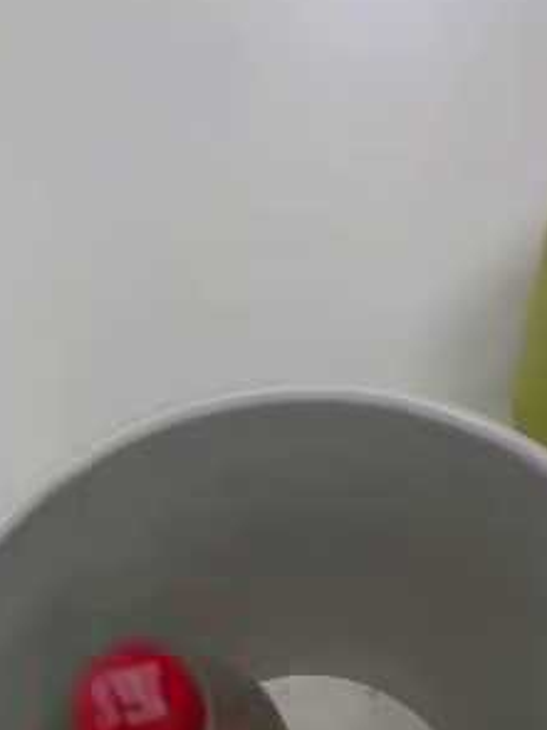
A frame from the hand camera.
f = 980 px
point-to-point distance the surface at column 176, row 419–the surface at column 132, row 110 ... 39.4cm
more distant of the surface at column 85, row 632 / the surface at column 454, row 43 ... the surface at column 454, row 43
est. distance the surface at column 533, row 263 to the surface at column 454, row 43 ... 17.5cm
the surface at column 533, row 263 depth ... 56.3cm
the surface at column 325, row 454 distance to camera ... 29.0cm
